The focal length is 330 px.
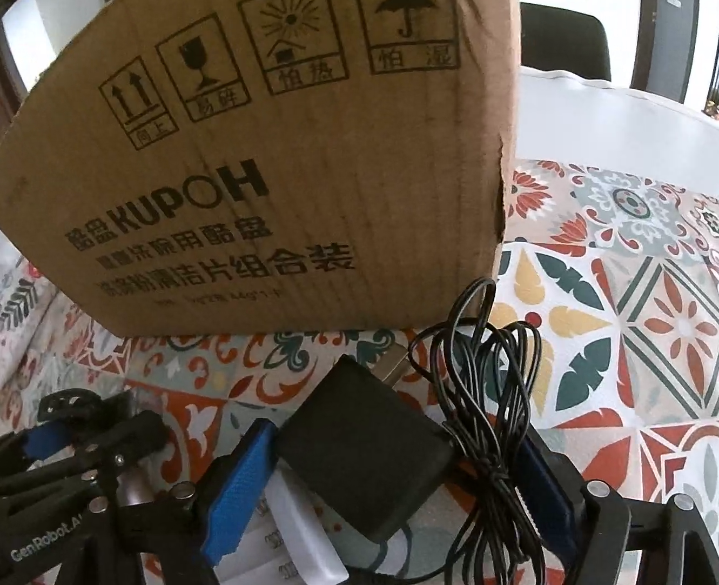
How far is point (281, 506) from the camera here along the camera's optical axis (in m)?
0.09

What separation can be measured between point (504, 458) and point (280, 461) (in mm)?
76

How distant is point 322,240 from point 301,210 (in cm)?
1.3

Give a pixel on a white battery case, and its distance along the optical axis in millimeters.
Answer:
(281, 549), 86 millimeters

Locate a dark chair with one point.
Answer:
[562, 40]

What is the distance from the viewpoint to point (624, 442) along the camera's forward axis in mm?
90

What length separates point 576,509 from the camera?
2.03 inches

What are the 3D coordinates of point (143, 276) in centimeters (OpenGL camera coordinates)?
(-9.2, 1.0, -12.1)

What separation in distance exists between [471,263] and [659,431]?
110mm

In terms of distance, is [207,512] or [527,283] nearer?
[207,512]

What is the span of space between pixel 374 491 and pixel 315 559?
30 mm

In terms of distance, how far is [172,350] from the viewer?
170mm

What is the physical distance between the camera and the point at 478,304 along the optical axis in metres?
0.12

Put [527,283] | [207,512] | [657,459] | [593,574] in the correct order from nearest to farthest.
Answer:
1. [593,574]
2. [207,512]
3. [657,459]
4. [527,283]

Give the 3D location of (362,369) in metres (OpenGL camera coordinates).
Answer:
(0.001, -0.025, -0.106)

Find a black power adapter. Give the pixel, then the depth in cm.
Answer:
(362, 462), 8.9 cm

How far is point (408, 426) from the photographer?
91 millimetres

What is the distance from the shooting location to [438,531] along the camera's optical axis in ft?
0.30

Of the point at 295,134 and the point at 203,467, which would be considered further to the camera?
the point at 203,467

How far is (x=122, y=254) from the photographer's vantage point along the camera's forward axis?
10.9cm
